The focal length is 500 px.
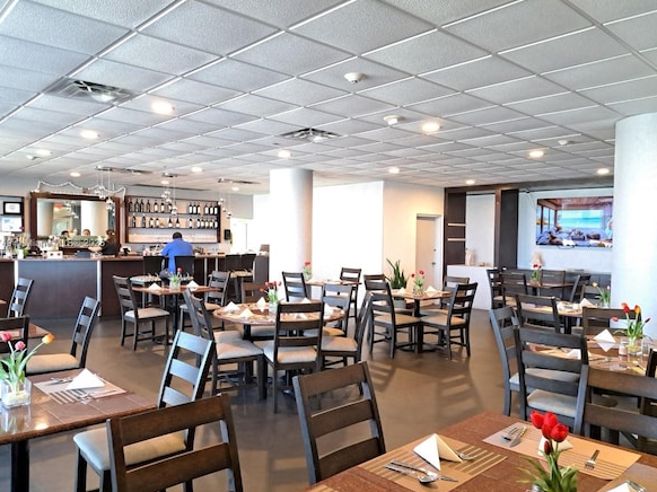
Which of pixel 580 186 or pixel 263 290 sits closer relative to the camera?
pixel 263 290

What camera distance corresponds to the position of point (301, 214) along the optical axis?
9616mm

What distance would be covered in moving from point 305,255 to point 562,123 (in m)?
5.17

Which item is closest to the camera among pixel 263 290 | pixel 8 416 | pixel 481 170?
pixel 8 416

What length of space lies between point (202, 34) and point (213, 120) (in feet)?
8.17

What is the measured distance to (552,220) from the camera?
12.0 metres

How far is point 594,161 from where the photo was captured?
338 inches

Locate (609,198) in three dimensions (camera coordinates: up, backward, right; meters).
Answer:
(1.07, -11.16, 6.24)

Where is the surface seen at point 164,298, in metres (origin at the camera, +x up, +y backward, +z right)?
(-0.91, -8.59, -2.85)

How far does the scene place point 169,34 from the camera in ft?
11.1

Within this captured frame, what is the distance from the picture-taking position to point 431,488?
1.59 meters

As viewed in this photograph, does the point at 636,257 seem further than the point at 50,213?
No

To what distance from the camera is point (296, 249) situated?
9579 mm

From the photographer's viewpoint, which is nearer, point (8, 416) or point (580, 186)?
point (8, 416)

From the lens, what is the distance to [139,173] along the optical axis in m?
10.9

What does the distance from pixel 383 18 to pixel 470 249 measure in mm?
10972

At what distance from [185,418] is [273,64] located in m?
3.05

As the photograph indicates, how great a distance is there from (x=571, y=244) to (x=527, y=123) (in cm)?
675

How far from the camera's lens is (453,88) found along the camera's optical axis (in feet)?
14.9

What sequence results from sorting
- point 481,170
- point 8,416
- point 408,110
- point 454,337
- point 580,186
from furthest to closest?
point 580,186, point 481,170, point 454,337, point 408,110, point 8,416

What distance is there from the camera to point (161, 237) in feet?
47.0

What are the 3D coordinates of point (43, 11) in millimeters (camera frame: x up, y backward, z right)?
(1437, -3022, -1748)

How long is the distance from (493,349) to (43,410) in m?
6.26
